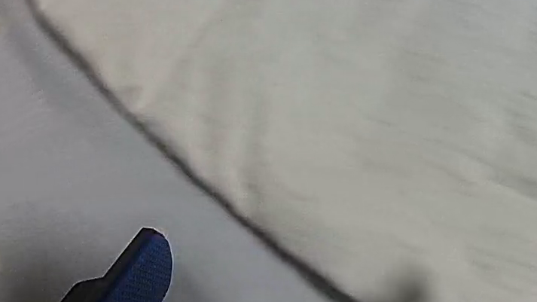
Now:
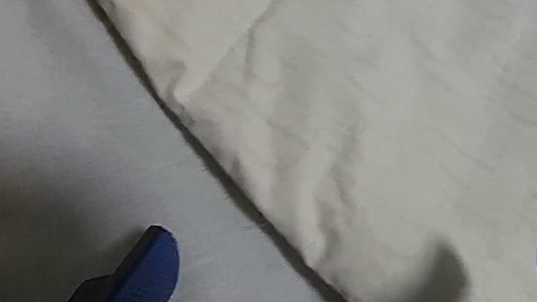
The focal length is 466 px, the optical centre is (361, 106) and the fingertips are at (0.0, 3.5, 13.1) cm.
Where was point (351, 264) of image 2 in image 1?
[275, 212]
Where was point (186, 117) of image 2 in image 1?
[144, 123]
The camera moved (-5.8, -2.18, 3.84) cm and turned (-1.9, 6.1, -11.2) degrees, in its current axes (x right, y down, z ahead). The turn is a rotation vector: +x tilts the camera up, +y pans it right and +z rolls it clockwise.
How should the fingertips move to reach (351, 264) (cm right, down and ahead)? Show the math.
In image 1: (275, 212)
Lens distortion: small
Without the rotation = (275, 212) rotated by (1.9, -6.1, 11.2) degrees = (205, 175)
Shift in x = 205 - 351 = -146 px
Pixels from centre = 205 - 361 = -156 px
Depth = (focal length * move right - pixels from centre * move ahead) / shift = (466 * (-5.8) - (-156) * 3.84) / (-146) = (-2702.8 - (-599.04)) / (-146) = -2103.76 / (-146) = 14.4 cm
Right of the camera ≈ -0.3 cm
Down from the camera ≈ 5.1 cm
Offset = (right, down, depth) - fingertips = (-0.3, 5.1, 14.4) - (0.0, 3.5, 13.1) = (-0.3, 1.6, 1.3) cm
Would closing now pinch that exact spot? no
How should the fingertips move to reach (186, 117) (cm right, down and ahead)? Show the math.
In image 1: (144, 123)
Lens distortion: too large to triangulate
Depth ≈ 13.9 cm
Right of the camera ≈ -5.5 cm
Down from the camera ≈ 0.3 cm
Offset = (right, down, depth) - fingertips = (-5.5, 0.3, 13.9) - (0.0, 3.5, 13.1) = (-5.5, -3.2, 0.8) cm
Would closing now pinch that exact spot? no
